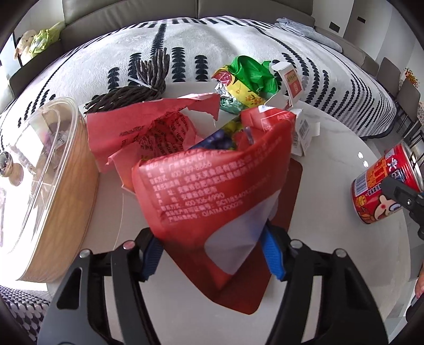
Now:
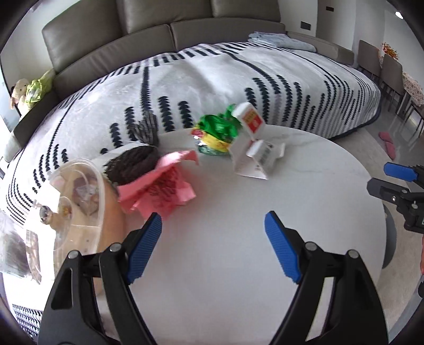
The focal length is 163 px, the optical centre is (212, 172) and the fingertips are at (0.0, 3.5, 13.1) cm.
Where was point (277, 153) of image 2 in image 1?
[313, 131]
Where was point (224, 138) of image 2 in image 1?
[258, 92]
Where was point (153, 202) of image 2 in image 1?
[141, 158]
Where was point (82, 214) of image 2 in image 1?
[48, 168]
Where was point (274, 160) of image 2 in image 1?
[311, 138]
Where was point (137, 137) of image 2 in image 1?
[140, 77]
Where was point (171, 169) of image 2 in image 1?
[177, 117]
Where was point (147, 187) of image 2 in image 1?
[138, 134]
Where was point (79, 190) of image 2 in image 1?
[53, 137]
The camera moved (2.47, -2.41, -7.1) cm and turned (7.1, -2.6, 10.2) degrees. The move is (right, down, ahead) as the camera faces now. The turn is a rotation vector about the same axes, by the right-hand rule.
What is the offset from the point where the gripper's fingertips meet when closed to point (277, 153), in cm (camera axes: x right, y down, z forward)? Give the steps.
Match in image 1: (313, 131)
Lens distortion: too large to triangulate
Estimated depth ≈ 26.2 cm
Right of the camera ≈ 10.9 cm
Down from the camera ≈ -3.2 cm
From the fingertips = (right, down, depth) - fingertips = (10.9, -3.2, 26.2) - (0.0, 3.5, 13.1) = (10.9, -6.7, 13.1) cm
Would closing now pinch that exact spot? no
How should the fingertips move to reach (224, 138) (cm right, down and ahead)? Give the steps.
Match in image 1: (258, 92)
Lens distortion: too large to triangulate
Estimated depth ≈ 23.2 cm
Right of the camera = (x - centre x) * depth / focal length = (224 - 212) * 23.2 / 163 = 1.7 cm
Down from the camera = (y - centre y) * depth / focal length = (138 - 172) * 23.2 / 163 = -4.8 cm
From the fingertips = (right, down, depth) - fingertips = (1.7, -4.8, 23.2) - (0.0, 3.5, 13.1) = (1.7, -8.3, 10.1) cm
Would closing now pinch that exact spot? no
